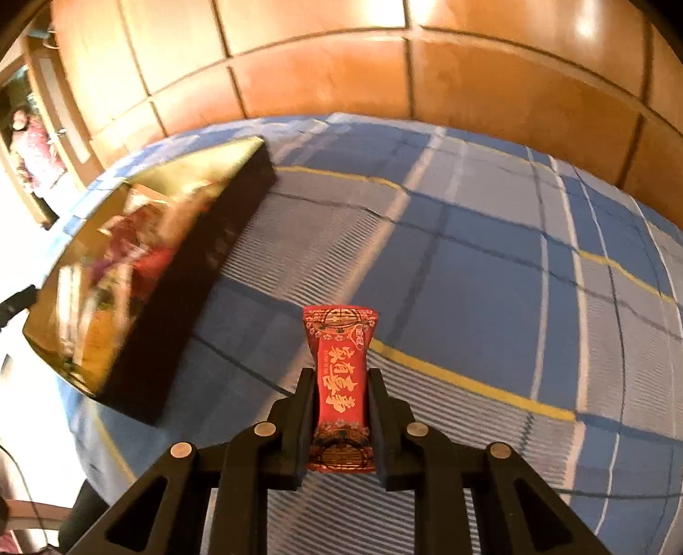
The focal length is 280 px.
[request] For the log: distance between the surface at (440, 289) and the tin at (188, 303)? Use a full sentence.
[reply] The vector from the surface at (440, 289) to the tin at (188, 303) has a length of 168 millimeters.
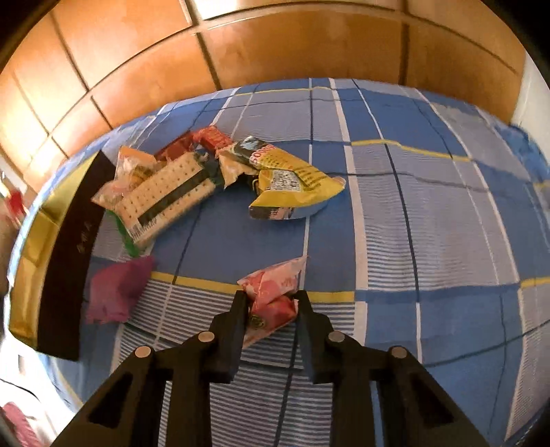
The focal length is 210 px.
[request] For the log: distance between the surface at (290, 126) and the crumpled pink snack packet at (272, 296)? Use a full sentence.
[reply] The vector from the surface at (290, 126) to the crumpled pink snack packet at (272, 296) has a length of 202 millimeters.
